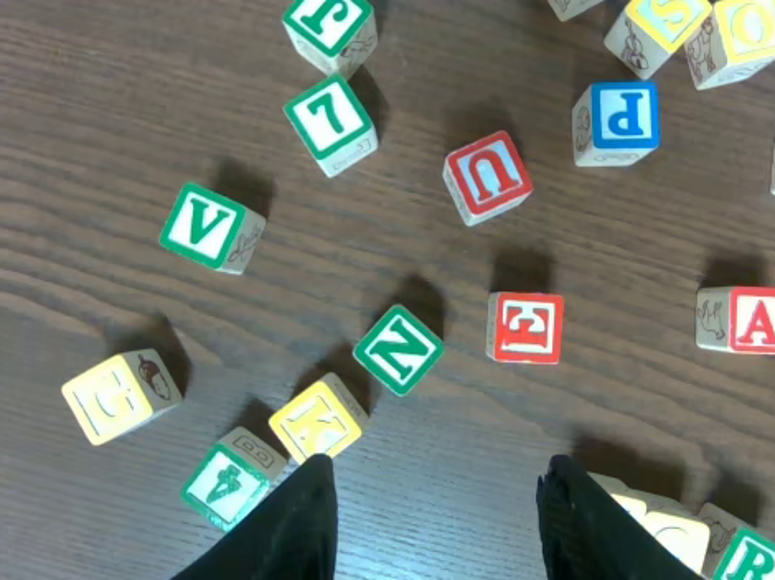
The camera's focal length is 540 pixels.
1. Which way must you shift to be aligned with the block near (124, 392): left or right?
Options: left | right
left
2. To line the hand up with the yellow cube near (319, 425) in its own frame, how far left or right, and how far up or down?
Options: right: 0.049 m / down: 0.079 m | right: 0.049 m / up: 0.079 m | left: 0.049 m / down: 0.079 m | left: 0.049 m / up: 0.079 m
left: 0.049 m / down: 0.079 m
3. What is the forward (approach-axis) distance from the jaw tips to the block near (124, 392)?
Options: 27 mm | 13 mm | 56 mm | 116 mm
116 mm
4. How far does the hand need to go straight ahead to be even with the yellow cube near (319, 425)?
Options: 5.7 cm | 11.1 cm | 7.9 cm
11.1 cm
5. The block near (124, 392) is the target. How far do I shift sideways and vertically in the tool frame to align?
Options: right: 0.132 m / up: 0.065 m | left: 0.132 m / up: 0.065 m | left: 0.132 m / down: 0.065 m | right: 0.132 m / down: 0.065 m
left: 0.132 m / down: 0.065 m
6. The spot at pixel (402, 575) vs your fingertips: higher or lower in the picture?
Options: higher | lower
lower
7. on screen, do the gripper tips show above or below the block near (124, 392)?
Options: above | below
below
